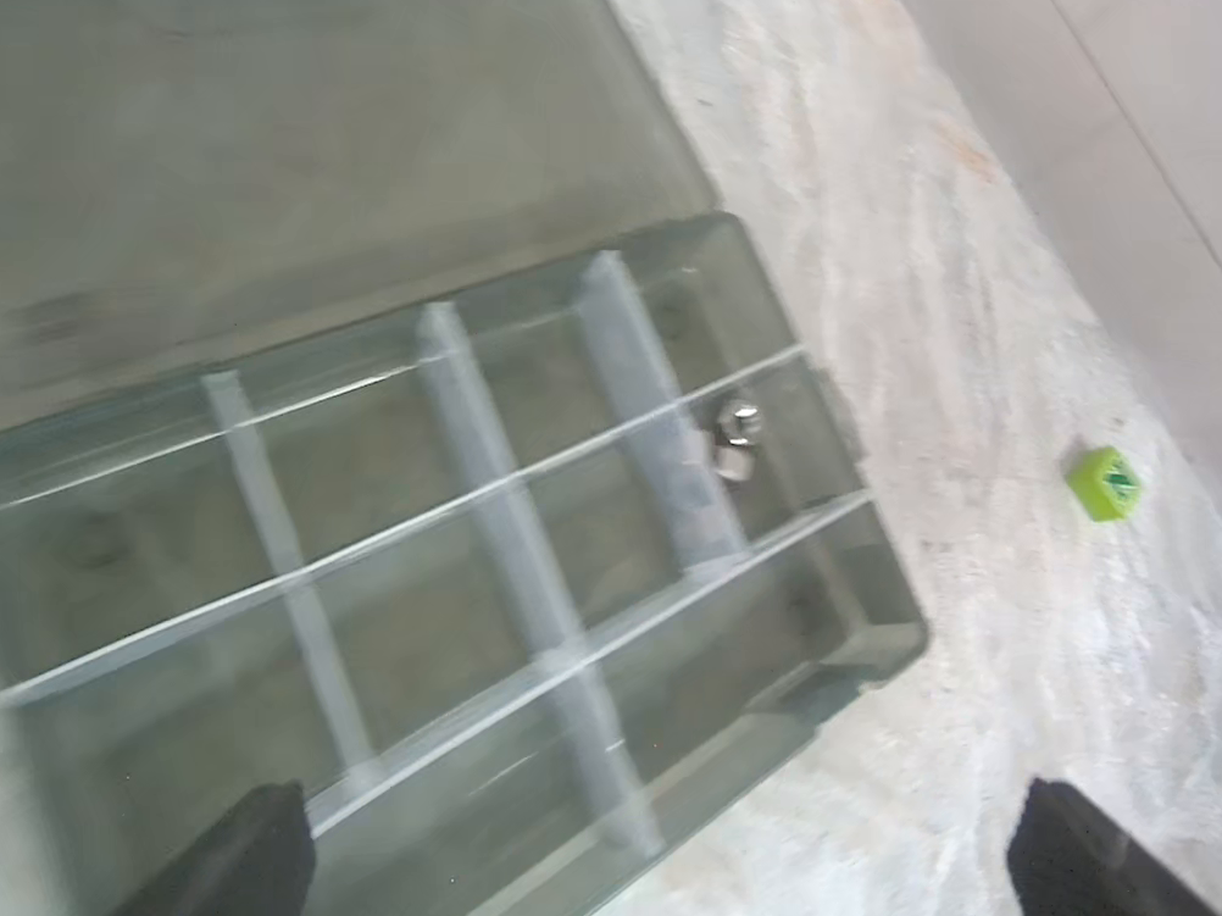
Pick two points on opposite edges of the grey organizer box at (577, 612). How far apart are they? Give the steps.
Real span ~ 31.7 cm
Edges: (41, 782), (876, 518)
Span in the image = sqrt((876 - 41)**2 + (782 - 518)**2) = 876 px
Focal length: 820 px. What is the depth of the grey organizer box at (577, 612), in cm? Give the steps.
Depth = focal length * real span / span in the image = 820 * 31.7 / 876 = 29.7 cm
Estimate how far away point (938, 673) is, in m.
0.399
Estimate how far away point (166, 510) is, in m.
0.281
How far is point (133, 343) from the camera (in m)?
0.293
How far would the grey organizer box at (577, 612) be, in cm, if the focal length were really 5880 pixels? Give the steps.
Depth = focal length * real span / span in the image = 5880 * 31.7 / 876 = 212.8 cm
